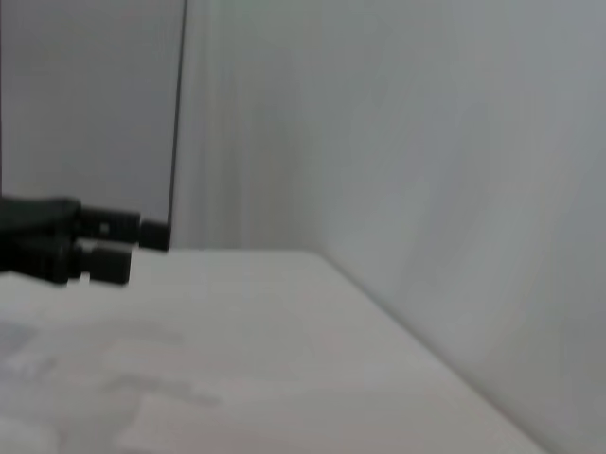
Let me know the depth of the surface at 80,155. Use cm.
117 centimetres.
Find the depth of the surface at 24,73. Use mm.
1093 millimetres.
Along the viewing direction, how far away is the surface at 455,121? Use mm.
544 millimetres.
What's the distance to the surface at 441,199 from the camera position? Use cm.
56 centimetres.
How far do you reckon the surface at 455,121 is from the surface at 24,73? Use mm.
893 millimetres.
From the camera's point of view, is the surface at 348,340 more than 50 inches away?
No.
